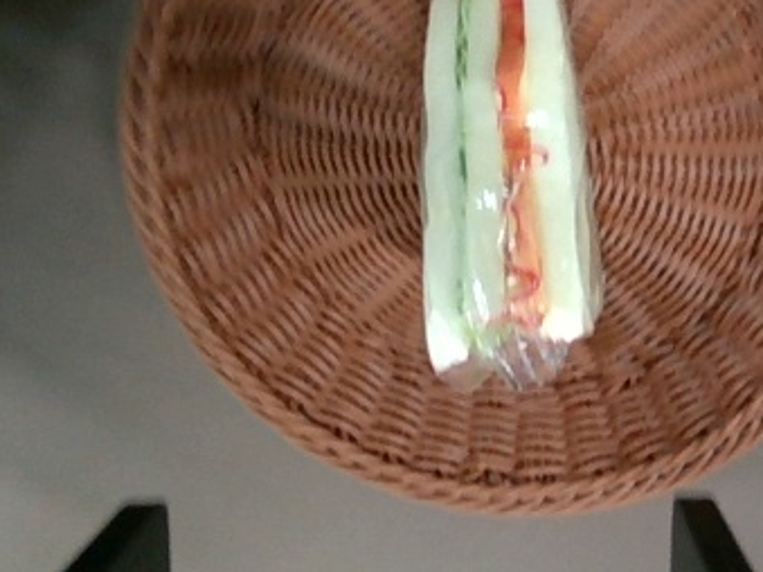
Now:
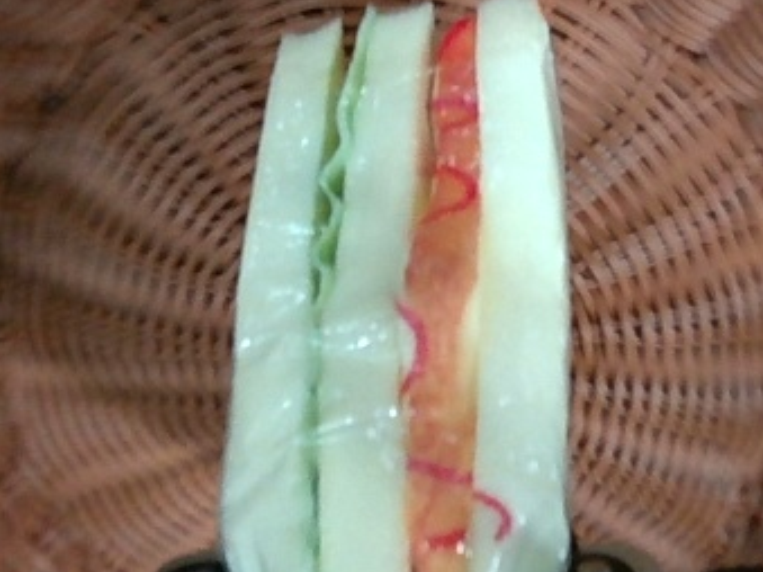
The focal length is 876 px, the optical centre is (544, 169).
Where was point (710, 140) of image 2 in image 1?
[702, 1]
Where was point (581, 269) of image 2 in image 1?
[624, 87]
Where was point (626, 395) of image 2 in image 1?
[660, 169]
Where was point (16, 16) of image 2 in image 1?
out of view
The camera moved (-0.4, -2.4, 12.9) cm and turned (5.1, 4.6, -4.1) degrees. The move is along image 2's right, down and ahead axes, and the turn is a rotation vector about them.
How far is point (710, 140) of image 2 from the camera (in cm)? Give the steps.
Match in image 1: (702, 1)
Lens distortion: small
Corrected for the turn = (702, 1) rotated by (-5.1, -4.6, 4.1) degrees = (637, 91)
Disparity in x = 637 − 710 = -73 px
Pixels from centre = 637 − 544 = 93 px
Depth = (focal length × move right − pixels from centre × move ahead) ÷ disparity = (876 × (-0.4) − 93 × 12.9) ÷ (-73) = (-350.4 − 1199.7) ÷ (-73) = -1550.1 ÷ (-73) = 21.2 cm
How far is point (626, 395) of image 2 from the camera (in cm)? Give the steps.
Match in image 1: (660, 169)
Lens distortion: small
Corrected for the turn = (660, 169) rotated by (-5.1, -4.6, 4.1) degrees = (586, 253)
Disparity in y = 253 − 395 = -142 px
Pixels from centre = 253 − 169 = 84 px
Depth = (focal length × move down − pixels from centre × move ahead) ÷ disparity = (876 × (-2.4) − 84 × 12.9) ÷ (-142) = (-2102.4 − 1083.6) ÷ (-142) = -3186 ÷ (-142) = 22.4 cm
